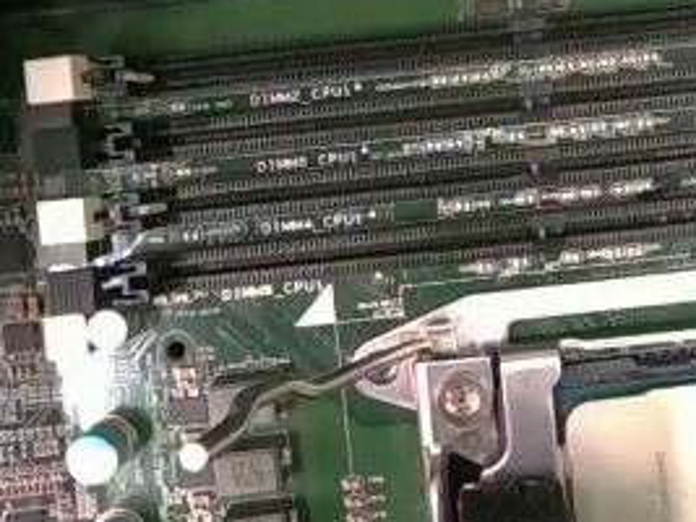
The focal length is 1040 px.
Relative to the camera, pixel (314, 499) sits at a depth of 6.8 inches.
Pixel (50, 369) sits 6.8 inches from the camera.
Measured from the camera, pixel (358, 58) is 6.4 inches away.
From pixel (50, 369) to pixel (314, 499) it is 1.8 inches.
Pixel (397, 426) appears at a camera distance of 6.7 inches.
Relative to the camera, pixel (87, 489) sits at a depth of 6.9 inches.
